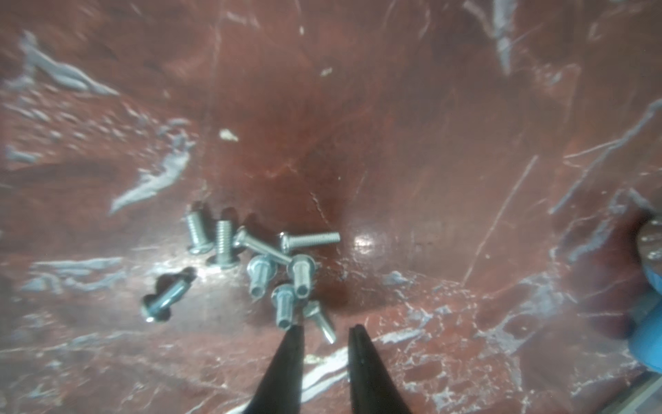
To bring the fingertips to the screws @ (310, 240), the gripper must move 0.6 centimeters left, 3.7 centimeters up and 1.1 centimeters forward.
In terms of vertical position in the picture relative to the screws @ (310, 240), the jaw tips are further down.
